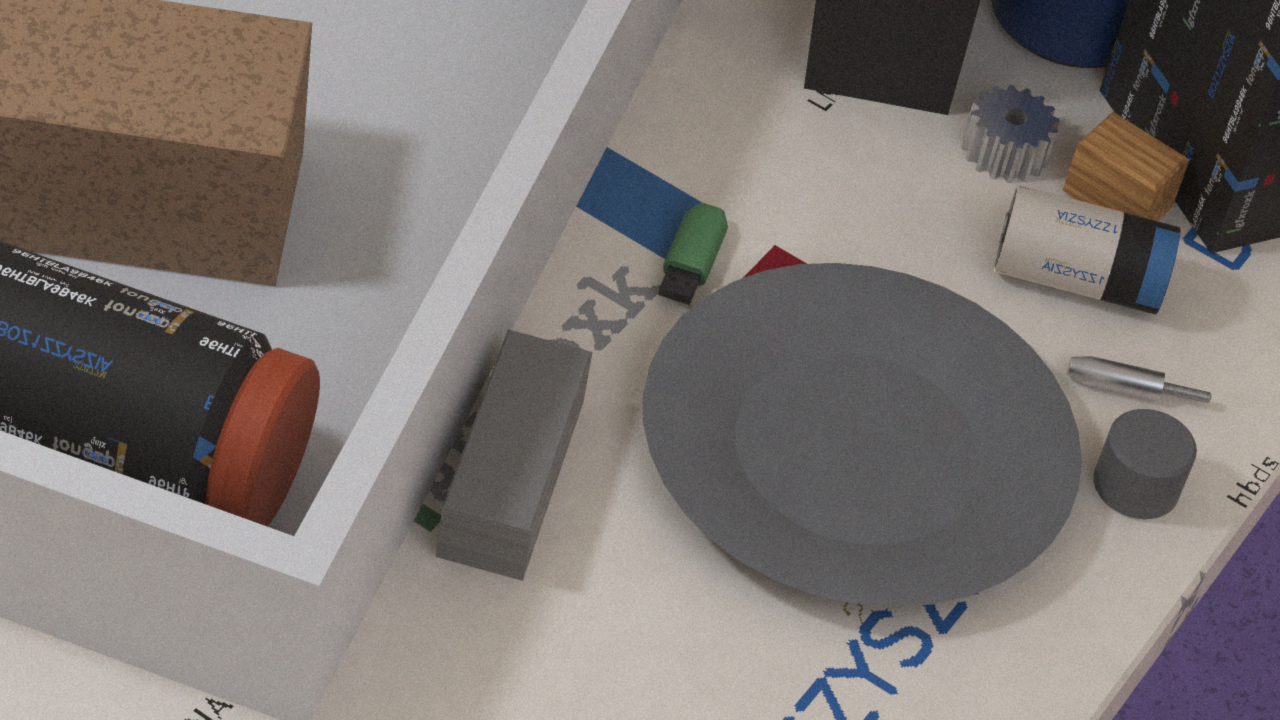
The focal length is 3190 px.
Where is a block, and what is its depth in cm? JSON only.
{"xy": [1125, 170], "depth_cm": 117.4}
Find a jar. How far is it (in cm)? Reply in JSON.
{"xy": [151, 387], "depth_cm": 99.8}
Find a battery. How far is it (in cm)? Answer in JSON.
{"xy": [1087, 249], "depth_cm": 114.4}
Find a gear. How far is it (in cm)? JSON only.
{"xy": [1010, 133], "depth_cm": 119.2}
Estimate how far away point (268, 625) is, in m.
0.967
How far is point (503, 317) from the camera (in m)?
1.095
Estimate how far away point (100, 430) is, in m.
1.001
